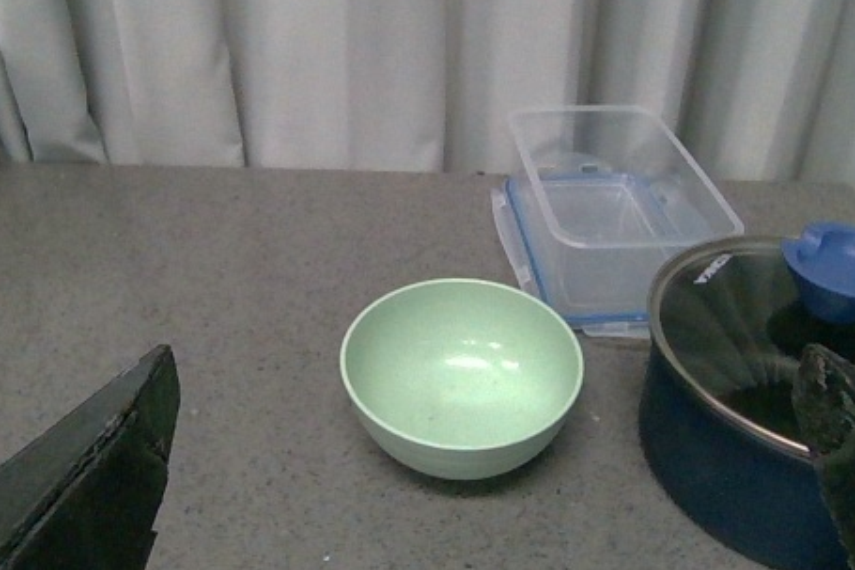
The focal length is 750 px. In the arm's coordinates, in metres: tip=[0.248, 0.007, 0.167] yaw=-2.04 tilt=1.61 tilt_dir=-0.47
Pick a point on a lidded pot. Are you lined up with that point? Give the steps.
Lidded pot: at (739, 476)
Spot straight below the gripper: below the image
Gap right in the image: about 0.139 m
Gap up in the image: about 0.167 m
Image right, in the arm's axes = (cos(yaw), sin(yaw)) = (cos(-2.04), sin(-2.04)) = (-0.452, -0.892)
Image up, in the arm's axes = (-sin(yaw), cos(yaw)) = (0.892, -0.452)
Move = gap right * image right + gap up * image up = 0.139 * (-0.452, -0.892) + 0.167 * (0.892, -0.452) = (0.086, -0.199) m
Goal = tip + move = (0.248, 0.007) + (0.086, -0.199) = (0.334, -0.192) m
Length of the move = sqrt(0.086^2 + (-0.199)^2) = 0.217 m
Lined up (within 0.02 m)? 0.217 >= 0.02, so no
